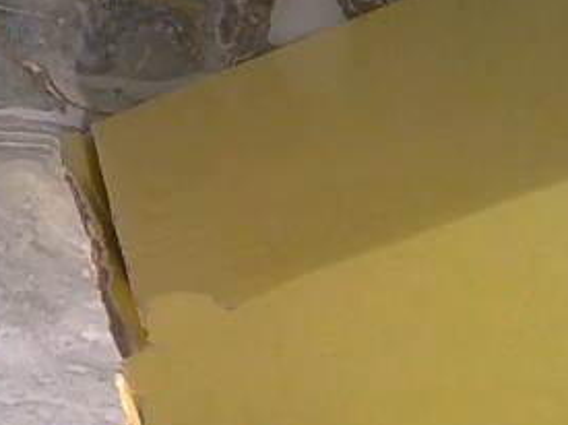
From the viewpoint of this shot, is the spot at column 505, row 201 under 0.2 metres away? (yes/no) yes
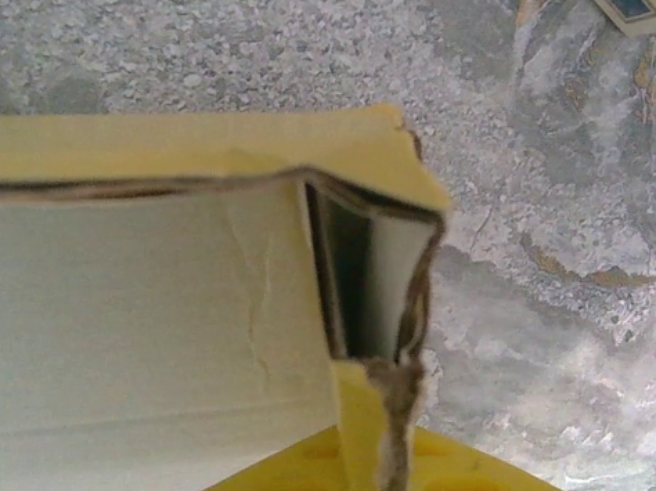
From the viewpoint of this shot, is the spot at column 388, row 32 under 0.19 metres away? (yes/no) yes
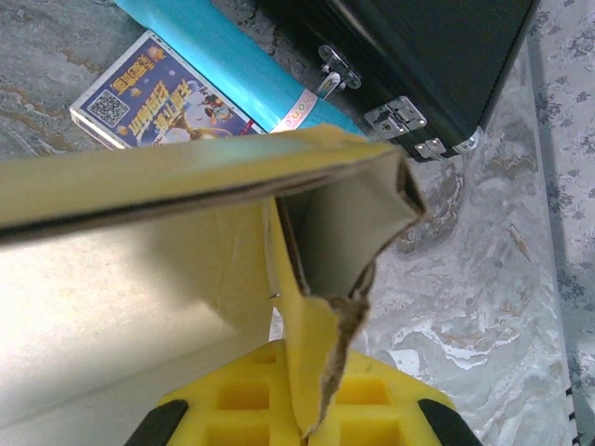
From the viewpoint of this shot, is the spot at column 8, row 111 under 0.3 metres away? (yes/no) yes
